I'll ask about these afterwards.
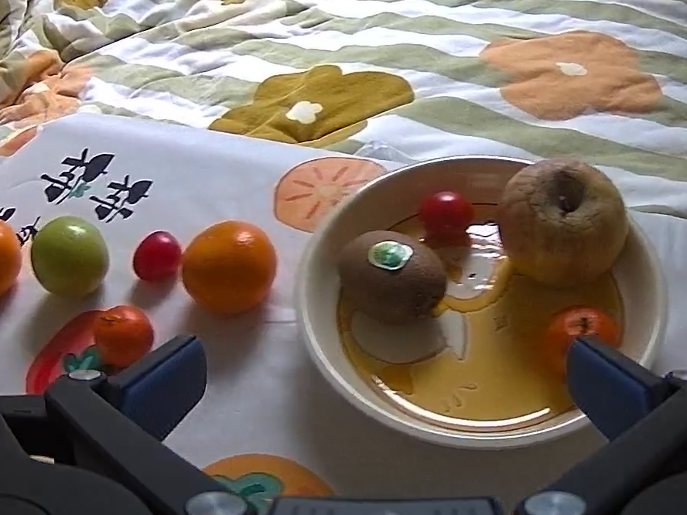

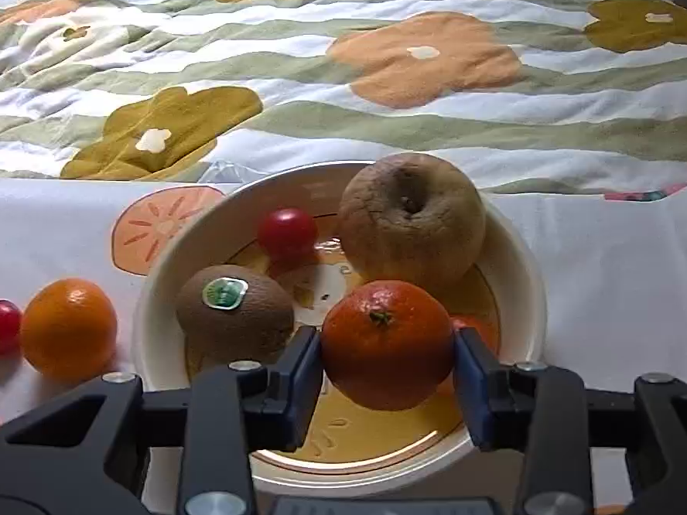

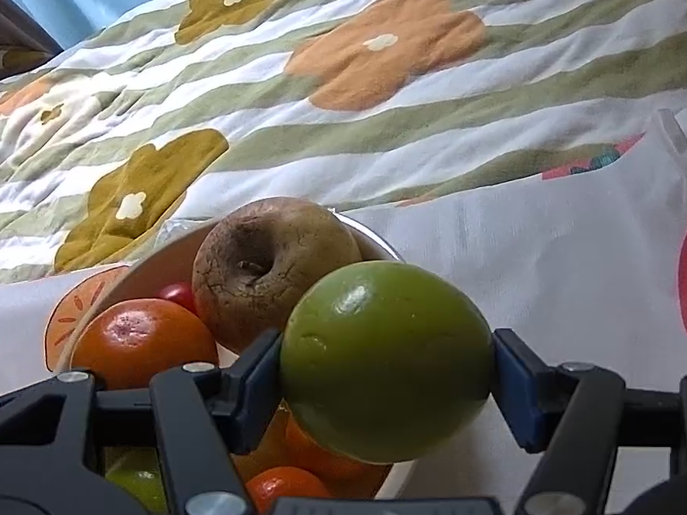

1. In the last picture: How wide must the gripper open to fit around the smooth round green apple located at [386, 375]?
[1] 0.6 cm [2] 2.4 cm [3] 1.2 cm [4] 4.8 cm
4
